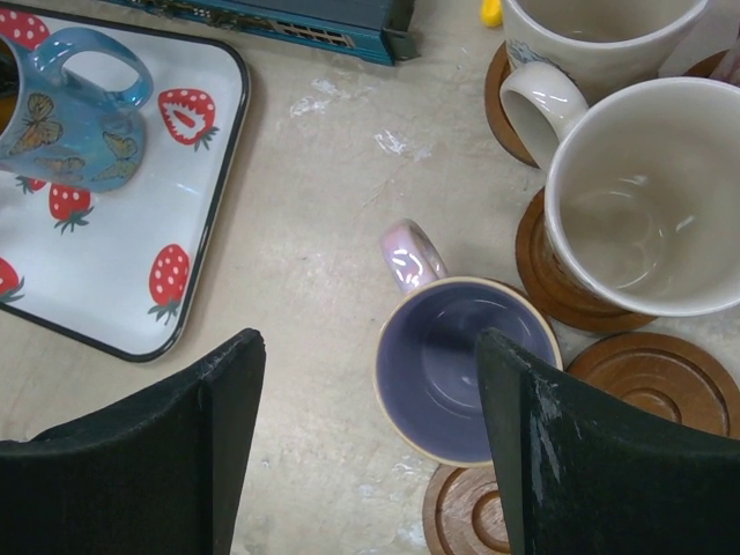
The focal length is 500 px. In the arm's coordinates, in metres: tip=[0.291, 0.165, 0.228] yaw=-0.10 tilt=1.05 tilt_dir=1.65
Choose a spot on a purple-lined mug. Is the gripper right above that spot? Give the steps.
Purple-lined mug: at (459, 376)
Going straight down, the gripper lands at: (461, 343)
Offset right in the image ≈ 0.001 m
Offset up in the image ≈ -0.022 m
Image right, in the arm's axes = (cos(yaw), sin(yaw)) = (cos(-0.10), sin(-0.10)) = (0.995, -0.100)
Image up, in the arm's axes = (-sin(yaw), cos(yaw)) = (0.100, 0.995)
Move = offset right · image right + offset up · image up = 0.001 · (0.995, -0.100) + (-0.022) · (0.100, 0.995) = (-0.001, -0.022) m
New position = tip + move = (0.291, 0.165) + (-0.001, -0.022) = (0.290, 0.143) m
Length of the move = √((-0.001)² + (-0.022)²) = 0.022 m
Lined up (within 0.02 m)? 0.022 ≥ 0.02, so no
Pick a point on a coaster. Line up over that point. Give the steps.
Coaster: at (466, 515)
Going straight down, the gripper lands at: (461, 343)
Offset right in the image ≈ 0.002 m
Offset up in the image ≈ -0.116 m
Image right, in the arm's axes = (cos(yaw), sin(yaw)) = (cos(-0.10), sin(-0.10)) = (0.995, -0.100)
Image up, in the arm's axes = (-sin(yaw), cos(yaw)) = (0.100, 0.995)
Move = offset right · image right + offset up · image up = 0.002 · (0.995, -0.100) + (-0.116) · (0.100, 0.995) = (-0.010, -0.116) m
New position = tip + move = (0.291, 0.165) + (-0.010, -0.116) = (0.281, 0.049) m
Length of the move = √((-0.010)² + (-0.116)²) = 0.116 m
Already lined up (within 0.02 m)? 0.116 ≥ 0.02, so no
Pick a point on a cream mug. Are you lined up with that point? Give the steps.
Cream mug: at (679, 191)
Going straight down, the gripper lands at: (461, 343)
Offset right in the image ≈ 0.125 m
Offset up in the image ≈ 0.079 m
Image right, in the arm's axes = (cos(yaw), sin(yaw)) = (cos(-0.10), sin(-0.10)) = (0.995, -0.100)
Image up, in the arm's axes = (-sin(yaw), cos(yaw)) = (0.100, 0.995)
Move = offset right · image right + offset up · image up = 0.125 · (0.995, -0.100) + 0.079 · (0.100, 0.995) = (0.132, 0.066) m
New position = tip + move = (0.291, 0.165) + (0.132, 0.066) = (0.423, 0.231) m
Length of the move = √(0.132² + 0.066²) = 0.148 m
Lined up (within 0.02 m)? 0.148 ≥ 0.02, so no
